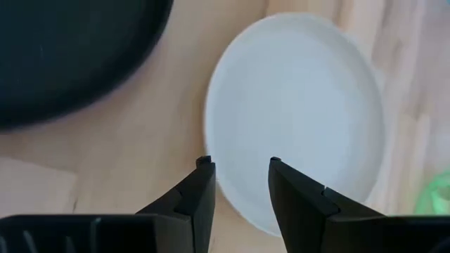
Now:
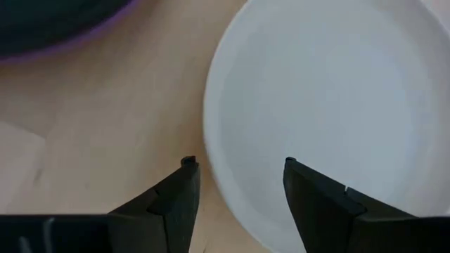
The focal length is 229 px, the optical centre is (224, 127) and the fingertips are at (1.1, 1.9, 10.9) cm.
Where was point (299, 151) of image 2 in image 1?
[275, 153]
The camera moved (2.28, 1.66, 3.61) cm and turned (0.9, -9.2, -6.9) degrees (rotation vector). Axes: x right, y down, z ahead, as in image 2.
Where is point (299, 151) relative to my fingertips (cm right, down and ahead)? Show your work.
In image 1: (275, 153)
Lens distortion: small
Corrected for the turn = (275, 153) rotated by (-0.9, 9.2, 6.9) degrees = (311, 167)
Parallax in y = 167 - 151 = 16 px
Pixels from centre = 167 - 127 = 40 px
Depth = (focal length * move down - pixels from centre * move ahead) / parallax = (229 * 1.66 - 40 * 3.61) / 16 = (380.14 - 144.4) / 16 = 235.74 / 16 = 14.7 cm
Right of the camera = (x - centre x) * depth / focal length = (299 - 224) * 14.7 / 229 = 4.8 cm
Down from the camera = (y - centre y) * depth / focal length = (151 - 127) * 14.7 / 229 = 1.5 cm
From the fingertips = (right, down, depth) - fingertips = (4.8, 1.5, 14.7) - (1.1, 1.9, 10.9) = (3.7, -0.4, 3.8) cm
Between the fingers? no
